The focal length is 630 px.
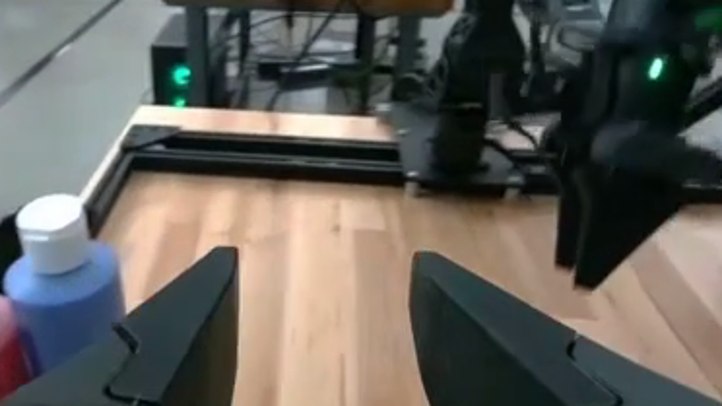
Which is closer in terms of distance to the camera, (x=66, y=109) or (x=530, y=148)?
(x=530, y=148)

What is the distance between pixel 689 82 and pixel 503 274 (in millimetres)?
252

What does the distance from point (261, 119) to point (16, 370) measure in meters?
0.590

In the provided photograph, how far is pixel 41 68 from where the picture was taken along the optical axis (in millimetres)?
3191

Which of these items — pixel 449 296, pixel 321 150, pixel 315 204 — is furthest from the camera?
pixel 321 150

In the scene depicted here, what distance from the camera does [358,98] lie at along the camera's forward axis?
2643 mm

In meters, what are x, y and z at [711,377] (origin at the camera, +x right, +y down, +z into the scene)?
(0.255, 0.128, 0.507)

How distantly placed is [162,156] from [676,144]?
20.47 inches

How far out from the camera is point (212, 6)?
62.85 inches

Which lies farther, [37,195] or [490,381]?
[37,195]

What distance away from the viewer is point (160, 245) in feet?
1.868

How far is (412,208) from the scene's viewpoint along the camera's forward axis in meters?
0.674

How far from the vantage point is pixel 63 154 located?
2.422 m

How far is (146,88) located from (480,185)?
2731mm

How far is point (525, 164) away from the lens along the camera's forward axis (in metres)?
0.739

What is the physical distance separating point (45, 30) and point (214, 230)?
3.798 m

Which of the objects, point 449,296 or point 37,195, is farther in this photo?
point 37,195

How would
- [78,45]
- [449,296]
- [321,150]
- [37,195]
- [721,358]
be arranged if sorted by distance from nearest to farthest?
[449,296] < [721,358] < [321,150] < [37,195] < [78,45]

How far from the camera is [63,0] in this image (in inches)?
170.40

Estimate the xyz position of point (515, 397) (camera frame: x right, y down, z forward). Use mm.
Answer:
(17, 21, 73)

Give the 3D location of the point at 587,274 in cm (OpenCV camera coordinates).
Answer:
(13.1, 4.2, 39.4)

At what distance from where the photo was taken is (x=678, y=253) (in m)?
0.651

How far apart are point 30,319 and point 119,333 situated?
211 mm
